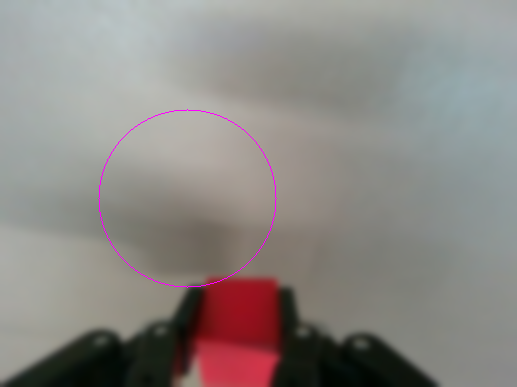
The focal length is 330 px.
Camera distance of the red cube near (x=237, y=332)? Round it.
about 12cm
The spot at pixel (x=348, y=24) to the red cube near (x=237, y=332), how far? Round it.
about 14cm
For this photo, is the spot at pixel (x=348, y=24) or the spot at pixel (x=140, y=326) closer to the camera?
the spot at pixel (x=348, y=24)
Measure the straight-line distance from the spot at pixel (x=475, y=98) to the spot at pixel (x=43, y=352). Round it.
about 32cm
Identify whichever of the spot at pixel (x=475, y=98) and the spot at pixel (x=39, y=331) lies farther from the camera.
the spot at pixel (x=39, y=331)
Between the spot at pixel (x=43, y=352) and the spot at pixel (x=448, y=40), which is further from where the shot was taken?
the spot at pixel (x=43, y=352)
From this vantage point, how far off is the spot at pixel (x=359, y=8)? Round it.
about 15cm
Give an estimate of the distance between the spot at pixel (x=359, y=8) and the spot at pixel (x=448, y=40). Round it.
about 5cm
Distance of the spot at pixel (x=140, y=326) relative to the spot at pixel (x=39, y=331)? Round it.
about 7cm
